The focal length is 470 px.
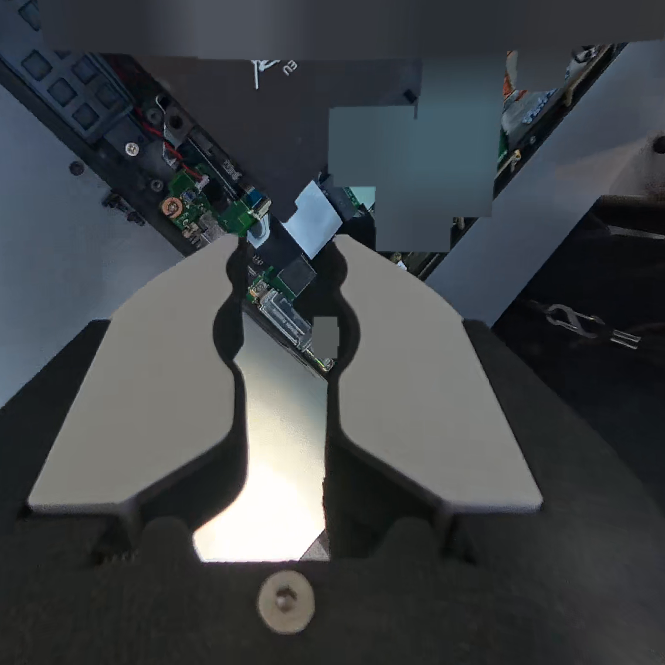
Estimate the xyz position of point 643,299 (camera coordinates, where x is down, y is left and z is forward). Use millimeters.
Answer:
(-26, -202, 332)

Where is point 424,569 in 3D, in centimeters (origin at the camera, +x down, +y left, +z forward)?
(2.5, -0.9, 5.6)

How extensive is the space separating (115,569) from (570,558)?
0.173 feet

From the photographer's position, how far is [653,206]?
1.954 feet

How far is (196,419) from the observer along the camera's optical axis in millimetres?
74

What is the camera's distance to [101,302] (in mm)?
153

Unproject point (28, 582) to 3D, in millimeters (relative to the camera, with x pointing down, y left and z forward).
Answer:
(28, 35, 55)

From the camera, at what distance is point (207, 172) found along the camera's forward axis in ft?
0.47

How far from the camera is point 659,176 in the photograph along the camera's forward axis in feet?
7.03

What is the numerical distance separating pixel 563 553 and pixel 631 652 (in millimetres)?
10

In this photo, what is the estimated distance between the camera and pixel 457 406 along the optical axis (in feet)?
0.26

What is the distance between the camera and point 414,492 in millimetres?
68

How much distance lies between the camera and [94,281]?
148 mm

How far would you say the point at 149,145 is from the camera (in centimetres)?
13.1
